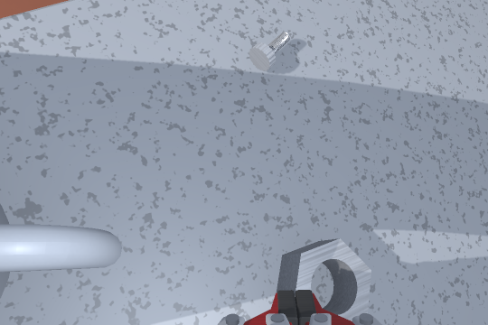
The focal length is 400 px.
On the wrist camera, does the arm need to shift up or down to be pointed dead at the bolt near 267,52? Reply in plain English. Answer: Camera frame says up.
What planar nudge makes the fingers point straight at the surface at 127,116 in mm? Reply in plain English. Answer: Shift it 76 mm left and 73 mm up.
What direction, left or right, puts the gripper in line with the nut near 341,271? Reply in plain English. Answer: My answer: right.
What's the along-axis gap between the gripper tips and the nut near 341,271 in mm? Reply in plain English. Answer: About 42 mm, forward only.
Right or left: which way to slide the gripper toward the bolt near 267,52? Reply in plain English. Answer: That's left.
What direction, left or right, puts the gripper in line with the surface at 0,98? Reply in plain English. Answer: Left, judging by the image.
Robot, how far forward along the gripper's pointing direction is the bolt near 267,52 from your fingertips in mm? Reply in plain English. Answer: The bolt near 267,52: 74 mm.
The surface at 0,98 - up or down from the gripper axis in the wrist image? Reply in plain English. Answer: Move up in the image.
